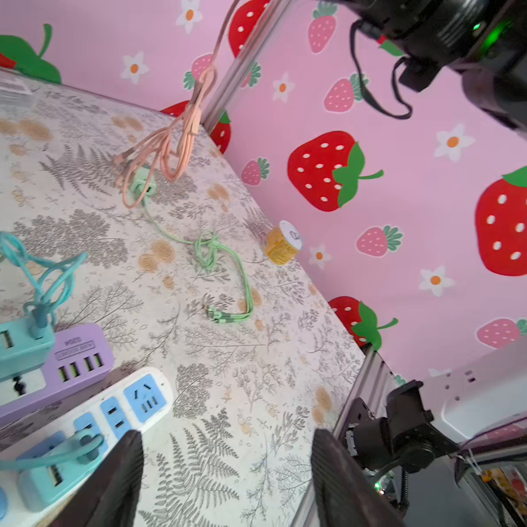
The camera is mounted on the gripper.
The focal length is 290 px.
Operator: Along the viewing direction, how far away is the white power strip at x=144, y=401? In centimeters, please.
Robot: 28.7 centimeters
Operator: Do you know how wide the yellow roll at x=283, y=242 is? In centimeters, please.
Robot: 8.4 centimeters
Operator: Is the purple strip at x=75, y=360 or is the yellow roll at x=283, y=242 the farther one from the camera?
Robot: The yellow roll
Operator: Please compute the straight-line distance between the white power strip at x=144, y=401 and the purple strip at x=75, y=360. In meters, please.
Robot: 0.073 meters
